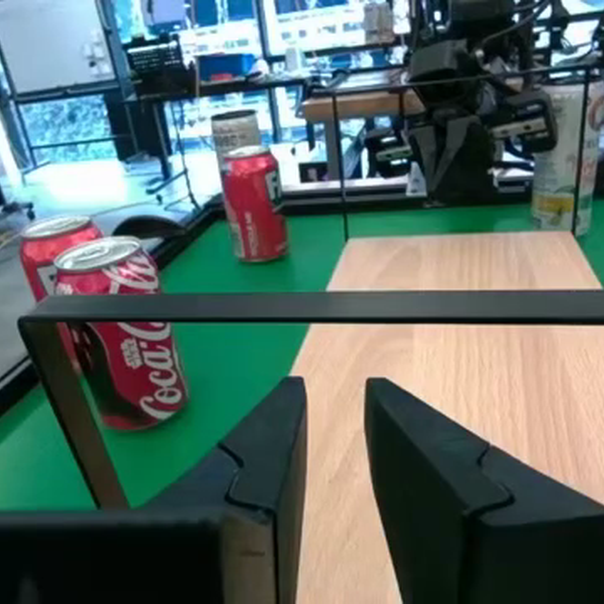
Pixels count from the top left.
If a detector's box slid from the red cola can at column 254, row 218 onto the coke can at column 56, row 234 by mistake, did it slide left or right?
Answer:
Left.
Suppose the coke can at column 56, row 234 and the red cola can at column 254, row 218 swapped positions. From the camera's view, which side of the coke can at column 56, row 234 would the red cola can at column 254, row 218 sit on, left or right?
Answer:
Left.
